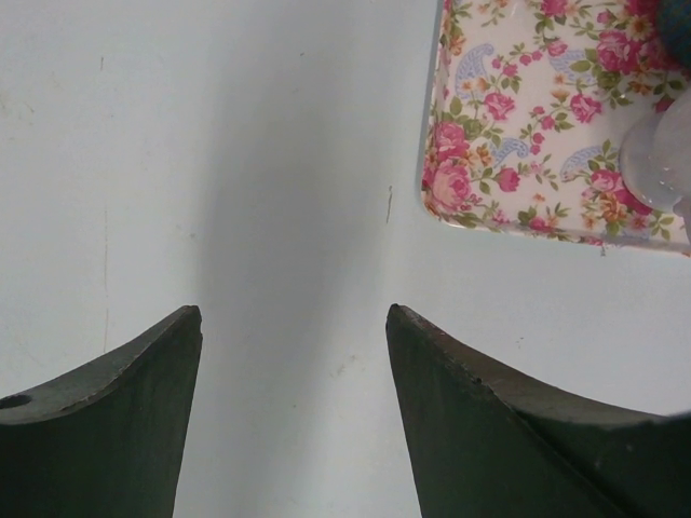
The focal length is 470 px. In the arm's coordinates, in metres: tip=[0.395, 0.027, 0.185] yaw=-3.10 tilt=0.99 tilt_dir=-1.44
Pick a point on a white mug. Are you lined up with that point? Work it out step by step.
White mug: pixel (683, 157)
Going straight down, the gripper lands at: (329, 311)
Offset right in the image ≈ 0.183 m
Offset up in the image ≈ 0.076 m
Image right, in the arm's axes = (cos(yaw), sin(yaw)) = (cos(-3.10), sin(-3.10)) = (-0.999, -0.042)
Image up, in the arm's axes = (-sin(yaw), cos(yaw)) = (0.042, -0.999)
Move = offset right × image right + offset up × image up = 0.183 × (-0.999, -0.042) + 0.076 × (0.042, -0.999) = (-0.180, -0.084) m
Goal = tip + move = (0.395, 0.027) + (-0.180, -0.084) = (0.215, -0.057) m
Length of the move = √((-0.180)² + (-0.084)²) = 0.199 m
Lined up (within 0.02 m)? 0.199 ≥ 0.02, so no
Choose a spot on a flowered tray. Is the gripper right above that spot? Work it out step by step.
Flowered tray: pixel (556, 70)
Going straight down, the gripper lands at: (329, 311)
Offset right in the image ≈ 0.152 m
Offset up in the image ≈ 0.157 m
Image right, in the arm's axes = (cos(yaw), sin(yaw)) = (cos(-3.10), sin(-3.10)) = (-0.999, -0.042)
Image up, in the arm's axes = (-sin(yaw), cos(yaw)) = (0.042, -0.999)
Move = offset right × image right + offset up × image up = 0.152 × (-0.999, -0.042) + 0.157 × (0.042, -0.999) = (-0.145, -0.163) m
Goal = tip + move = (0.395, 0.027) + (-0.145, -0.163) = (0.250, -0.136) m
Length of the move = √((-0.145)² + (-0.163)²) = 0.218 m
Lined up (within 0.02 m)? 0.218 ≥ 0.02, so no
